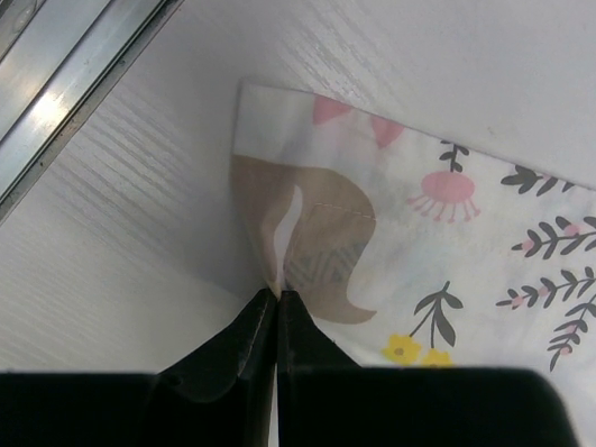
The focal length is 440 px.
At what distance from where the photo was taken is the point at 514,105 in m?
0.132

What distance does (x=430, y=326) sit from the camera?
15.0 centimetres

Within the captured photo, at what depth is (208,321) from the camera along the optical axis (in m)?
0.151

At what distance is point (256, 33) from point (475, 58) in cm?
6.1

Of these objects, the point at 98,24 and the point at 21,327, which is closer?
the point at 98,24

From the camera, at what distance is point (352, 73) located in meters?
0.123

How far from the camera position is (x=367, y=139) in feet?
0.422

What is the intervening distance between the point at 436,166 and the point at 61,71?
0.354 feet

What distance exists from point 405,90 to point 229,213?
63mm

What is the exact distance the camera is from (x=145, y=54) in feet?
0.376

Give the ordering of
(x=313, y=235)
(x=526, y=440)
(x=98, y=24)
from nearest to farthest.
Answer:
(x=526, y=440), (x=98, y=24), (x=313, y=235)

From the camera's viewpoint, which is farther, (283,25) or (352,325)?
(352,325)

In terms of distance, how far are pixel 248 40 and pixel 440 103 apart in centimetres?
5.7

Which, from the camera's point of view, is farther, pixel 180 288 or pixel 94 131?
pixel 180 288

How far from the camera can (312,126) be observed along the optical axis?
125 mm

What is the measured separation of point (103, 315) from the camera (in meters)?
0.145

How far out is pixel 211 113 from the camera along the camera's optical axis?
4.83 inches

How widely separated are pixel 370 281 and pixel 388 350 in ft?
0.090

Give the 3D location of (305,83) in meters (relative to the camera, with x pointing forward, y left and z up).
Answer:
(0.122, -0.002, 0.038)

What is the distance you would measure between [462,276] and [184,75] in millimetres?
107

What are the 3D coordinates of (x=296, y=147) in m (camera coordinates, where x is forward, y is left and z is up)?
(0.127, 0.000, 0.021)

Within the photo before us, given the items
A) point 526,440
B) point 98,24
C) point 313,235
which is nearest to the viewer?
point 526,440

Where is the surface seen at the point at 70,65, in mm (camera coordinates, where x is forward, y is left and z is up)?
(116, 60, 41)
